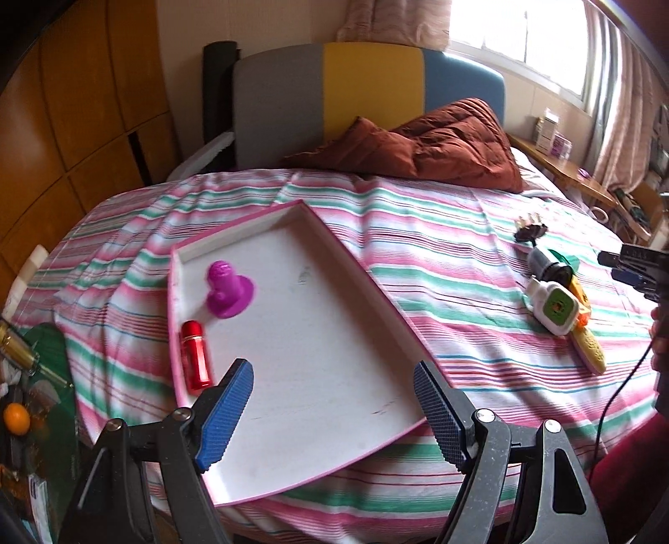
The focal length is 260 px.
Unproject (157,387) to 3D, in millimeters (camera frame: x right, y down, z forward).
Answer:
(-166, 90, 190)

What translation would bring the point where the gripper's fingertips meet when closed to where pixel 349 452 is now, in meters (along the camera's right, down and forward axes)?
(0.013, 0.080, 0.029)

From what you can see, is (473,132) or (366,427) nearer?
(366,427)

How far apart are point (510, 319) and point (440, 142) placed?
430mm

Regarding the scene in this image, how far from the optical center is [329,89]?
725 millimetres

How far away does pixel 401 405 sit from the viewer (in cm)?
18.0

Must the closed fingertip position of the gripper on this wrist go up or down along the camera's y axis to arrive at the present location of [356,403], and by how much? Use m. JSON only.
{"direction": "down", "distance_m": 0.050}

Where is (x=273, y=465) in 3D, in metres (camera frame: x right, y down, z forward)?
(-0.043, 0.126, 0.153)

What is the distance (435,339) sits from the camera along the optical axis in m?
0.215

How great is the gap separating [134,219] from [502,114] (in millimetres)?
1272

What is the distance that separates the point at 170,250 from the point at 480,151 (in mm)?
639

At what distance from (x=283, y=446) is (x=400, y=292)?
17.9 cm

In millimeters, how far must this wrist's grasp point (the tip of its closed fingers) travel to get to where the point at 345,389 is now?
75

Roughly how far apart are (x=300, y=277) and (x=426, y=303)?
133 millimetres

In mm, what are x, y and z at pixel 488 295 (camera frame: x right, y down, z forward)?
(179, 4, 256)

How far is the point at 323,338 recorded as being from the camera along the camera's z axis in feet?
0.733

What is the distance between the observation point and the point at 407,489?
0.455ft

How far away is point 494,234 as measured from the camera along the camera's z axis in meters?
0.330

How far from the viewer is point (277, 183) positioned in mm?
428

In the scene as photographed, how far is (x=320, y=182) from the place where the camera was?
1.395 feet

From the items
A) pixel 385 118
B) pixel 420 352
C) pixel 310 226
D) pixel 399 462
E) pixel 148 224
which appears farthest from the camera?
pixel 385 118

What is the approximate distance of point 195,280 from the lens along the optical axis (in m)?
0.277

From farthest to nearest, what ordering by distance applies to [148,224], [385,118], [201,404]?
[385,118] > [148,224] > [201,404]

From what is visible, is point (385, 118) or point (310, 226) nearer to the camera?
point (310, 226)

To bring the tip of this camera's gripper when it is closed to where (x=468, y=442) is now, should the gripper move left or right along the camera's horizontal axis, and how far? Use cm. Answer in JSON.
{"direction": "right", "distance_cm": 4.2}

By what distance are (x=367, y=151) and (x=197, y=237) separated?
0.313 metres

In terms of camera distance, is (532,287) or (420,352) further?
(532,287)
